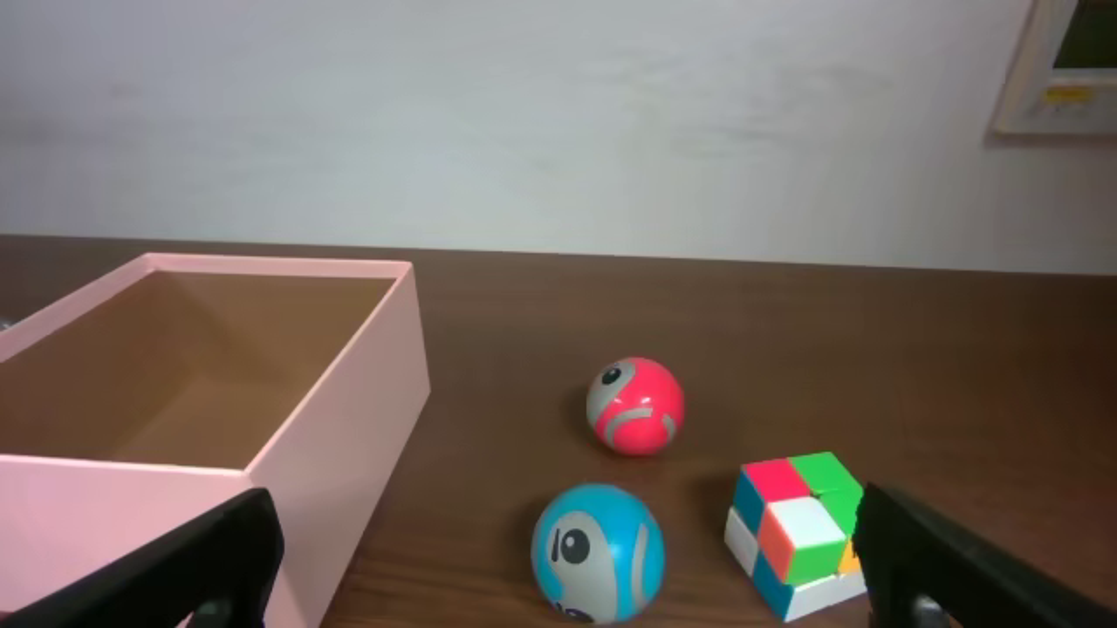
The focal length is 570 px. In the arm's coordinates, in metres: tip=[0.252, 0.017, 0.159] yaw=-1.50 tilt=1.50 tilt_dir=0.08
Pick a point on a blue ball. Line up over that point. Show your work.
Blue ball: pixel (599, 538)
Spot straight below the gripper: below the image
Gap right in the image ≈ 0.017 m
Gap up in the image ≈ 0.094 m
Image right, in the arm's axes = (cos(yaw), sin(yaw)) = (cos(-1.50), sin(-1.50)) = (0.071, -0.997)
Image up, in the arm's axes = (-sin(yaw), cos(yaw)) = (0.997, 0.071)
Move = gap right · image right + gap up · image up = 0.017 · (0.071, -0.997) + 0.094 · (0.997, 0.071) = (0.095, -0.010) m
New position = tip + move = (0.252, 0.017) + (0.095, -0.010) = (0.347, 0.007) m
Distance to move = √(0.095² + (-0.010)²) = 0.096 m
Lined up before moving (within 0.02 m)? 0.096 ≥ 0.02, so no
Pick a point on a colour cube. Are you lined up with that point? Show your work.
Colour cube: pixel (796, 498)
Spot straight below the gripper: below the image
Gap right in the image ≈ 0.109 m
Gap up in the image ≈ 0.122 m
Image right, in the arm's axes = (cos(yaw), sin(yaw)) = (cos(-1.50), sin(-1.50)) = (0.071, -0.997)
Image up, in the arm's axes = (-sin(yaw), cos(yaw)) = (0.997, 0.071)
Move = gap right · image right + gap up · image up = 0.109 · (0.071, -0.997) + 0.122 · (0.997, 0.071) = (0.129, -0.100) m
New position = tip + move = (0.252, 0.017) + (0.129, -0.100) = (0.381, -0.083) m
Distance to move = √(0.129² + (-0.100)²) = 0.163 m
Lined up (within 0.02 m)? 0.163 ≥ 0.02, so no
